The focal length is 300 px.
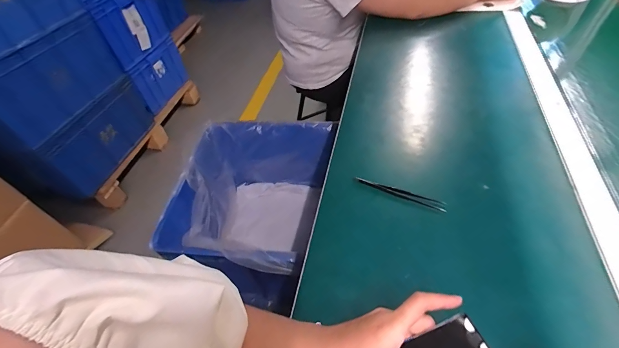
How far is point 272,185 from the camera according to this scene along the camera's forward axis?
3.338 ft

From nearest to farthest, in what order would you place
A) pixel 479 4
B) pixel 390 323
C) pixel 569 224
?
pixel 390 323 < pixel 569 224 < pixel 479 4

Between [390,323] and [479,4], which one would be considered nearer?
[390,323]

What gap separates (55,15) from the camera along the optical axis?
1103 millimetres

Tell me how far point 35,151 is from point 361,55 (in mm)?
1242

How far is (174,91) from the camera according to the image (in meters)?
1.862

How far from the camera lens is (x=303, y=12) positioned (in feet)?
2.807

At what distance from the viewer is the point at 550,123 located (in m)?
0.508

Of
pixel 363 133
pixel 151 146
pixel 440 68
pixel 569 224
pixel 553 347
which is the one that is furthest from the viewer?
pixel 151 146

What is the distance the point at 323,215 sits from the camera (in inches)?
16.75

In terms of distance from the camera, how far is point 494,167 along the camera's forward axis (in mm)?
461

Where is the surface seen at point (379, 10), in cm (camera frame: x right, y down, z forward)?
(18.5, -43.3, 78.3)

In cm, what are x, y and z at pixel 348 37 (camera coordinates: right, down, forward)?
(12.6, -44.4, 96.3)

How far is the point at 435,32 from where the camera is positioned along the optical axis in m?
0.751

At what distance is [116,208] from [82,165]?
0.282m

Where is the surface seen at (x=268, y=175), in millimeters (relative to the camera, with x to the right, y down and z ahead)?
(-143, 5, 1023)

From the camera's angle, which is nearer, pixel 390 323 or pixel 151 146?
pixel 390 323

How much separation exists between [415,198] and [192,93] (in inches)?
71.37

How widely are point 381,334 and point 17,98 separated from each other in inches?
54.27

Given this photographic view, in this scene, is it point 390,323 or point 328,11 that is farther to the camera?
point 328,11

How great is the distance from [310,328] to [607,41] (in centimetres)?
166.6

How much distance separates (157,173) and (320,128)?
4.038ft

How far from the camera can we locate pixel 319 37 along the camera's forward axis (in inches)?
36.49
